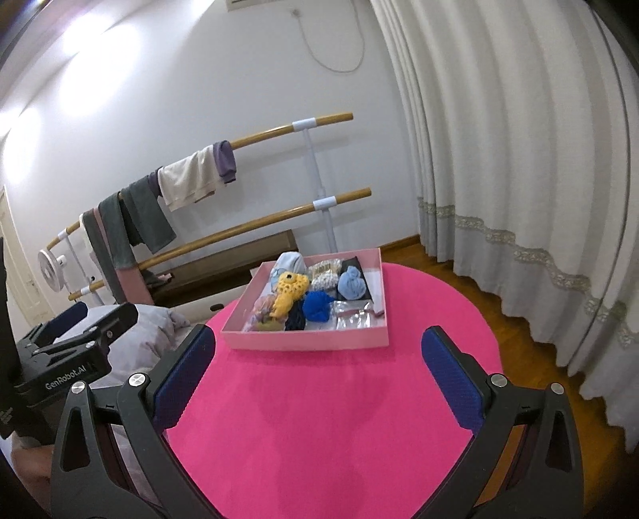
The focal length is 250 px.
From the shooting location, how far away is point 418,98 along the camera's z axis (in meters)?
1.199

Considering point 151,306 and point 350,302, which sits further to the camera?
point 151,306

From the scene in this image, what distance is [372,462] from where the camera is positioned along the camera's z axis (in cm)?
20.5

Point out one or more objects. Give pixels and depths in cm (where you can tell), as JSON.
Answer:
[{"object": "black case", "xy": [351, 262]}, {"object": "yellow crochet toy", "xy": [291, 293], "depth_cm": 45.3}, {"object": "pink shallow box", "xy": [304, 343], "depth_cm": 38.1}, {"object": "round pink table", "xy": [327, 415], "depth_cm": 28.0}]

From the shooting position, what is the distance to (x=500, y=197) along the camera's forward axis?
0.956 meters

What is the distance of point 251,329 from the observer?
0.436 m

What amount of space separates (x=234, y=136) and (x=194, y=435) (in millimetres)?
1603

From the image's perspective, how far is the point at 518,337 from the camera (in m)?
0.942

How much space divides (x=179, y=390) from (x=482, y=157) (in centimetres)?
140.2

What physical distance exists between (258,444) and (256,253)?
135.2 cm

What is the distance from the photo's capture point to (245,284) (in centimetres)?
151.7

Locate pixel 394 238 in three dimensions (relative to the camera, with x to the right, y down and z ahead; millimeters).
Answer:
(653, -156, 2003)

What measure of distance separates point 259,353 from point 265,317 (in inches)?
2.75

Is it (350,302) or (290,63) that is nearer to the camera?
(350,302)

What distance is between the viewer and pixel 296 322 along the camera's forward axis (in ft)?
1.388

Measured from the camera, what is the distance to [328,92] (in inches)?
55.75

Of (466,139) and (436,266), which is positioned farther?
(436,266)

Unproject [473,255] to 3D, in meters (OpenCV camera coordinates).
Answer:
(0.989, -0.011, 1.337)
